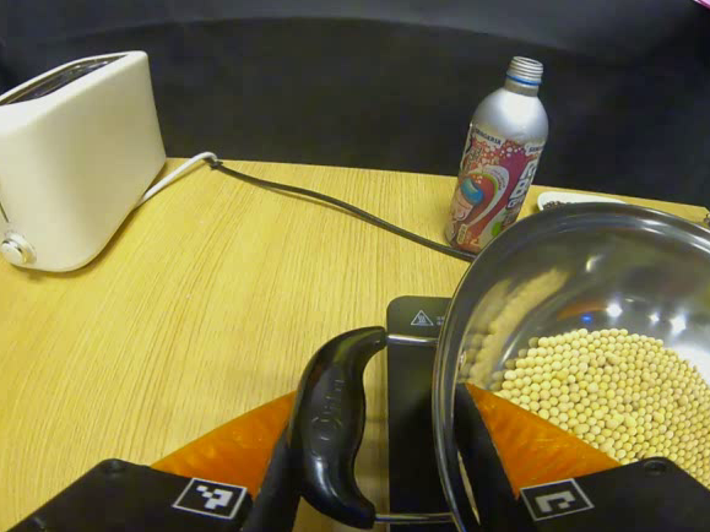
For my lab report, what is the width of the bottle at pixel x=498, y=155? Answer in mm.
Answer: 59 mm
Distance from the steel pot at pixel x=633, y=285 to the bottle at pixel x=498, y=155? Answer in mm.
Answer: 144 mm
